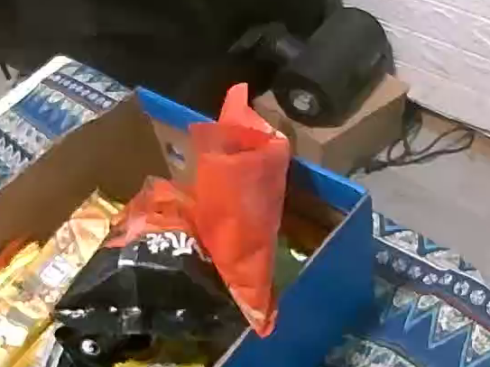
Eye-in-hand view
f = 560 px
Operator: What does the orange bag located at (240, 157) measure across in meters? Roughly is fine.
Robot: 0.04 m
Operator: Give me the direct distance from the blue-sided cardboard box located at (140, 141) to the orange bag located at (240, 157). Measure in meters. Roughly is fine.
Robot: 0.23 m
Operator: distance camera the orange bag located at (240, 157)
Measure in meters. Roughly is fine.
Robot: 0.25 m
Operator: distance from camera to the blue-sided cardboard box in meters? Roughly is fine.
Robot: 0.45 m
